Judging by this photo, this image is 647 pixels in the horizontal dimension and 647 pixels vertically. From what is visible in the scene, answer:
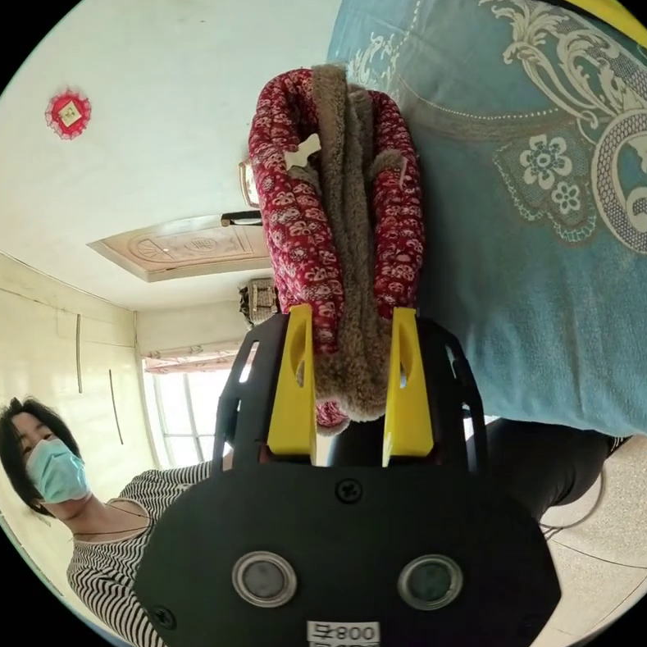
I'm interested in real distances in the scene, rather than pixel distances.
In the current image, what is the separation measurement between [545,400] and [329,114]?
0.261 meters

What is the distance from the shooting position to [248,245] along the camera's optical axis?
1923 mm

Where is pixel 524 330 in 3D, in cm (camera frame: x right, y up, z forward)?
(11.9, -0.5, 10.4)

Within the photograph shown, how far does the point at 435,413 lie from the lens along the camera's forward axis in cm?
6.6

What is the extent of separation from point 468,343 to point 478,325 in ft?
0.055

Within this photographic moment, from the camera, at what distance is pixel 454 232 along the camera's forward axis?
0.158 meters

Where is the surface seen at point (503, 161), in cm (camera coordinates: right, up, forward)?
(11.3, 10.5, 9.5)

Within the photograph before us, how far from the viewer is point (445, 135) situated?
0.463ft

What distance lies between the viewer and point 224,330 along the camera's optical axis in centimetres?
315.3

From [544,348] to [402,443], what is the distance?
0.106m

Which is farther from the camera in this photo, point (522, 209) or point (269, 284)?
point (269, 284)

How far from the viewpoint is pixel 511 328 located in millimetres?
115

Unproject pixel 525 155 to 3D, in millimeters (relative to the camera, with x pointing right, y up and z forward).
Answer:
(117, 100, 79)

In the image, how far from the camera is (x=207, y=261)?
6.850 feet

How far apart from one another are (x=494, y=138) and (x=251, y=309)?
2.524 metres

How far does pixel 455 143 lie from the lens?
5.25 inches

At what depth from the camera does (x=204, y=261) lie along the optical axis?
2.101 m

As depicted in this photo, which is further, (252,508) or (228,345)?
(228,345)

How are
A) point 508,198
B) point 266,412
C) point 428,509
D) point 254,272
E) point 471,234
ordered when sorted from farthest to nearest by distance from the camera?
point 254,272, point 471,234, point 508,198, point 266,412, point 428,509

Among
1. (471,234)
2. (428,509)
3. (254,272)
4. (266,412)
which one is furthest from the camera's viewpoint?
(254,272)

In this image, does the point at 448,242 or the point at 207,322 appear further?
the point at 207,322

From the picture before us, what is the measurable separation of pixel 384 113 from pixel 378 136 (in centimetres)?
4.0

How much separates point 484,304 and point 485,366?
46mm
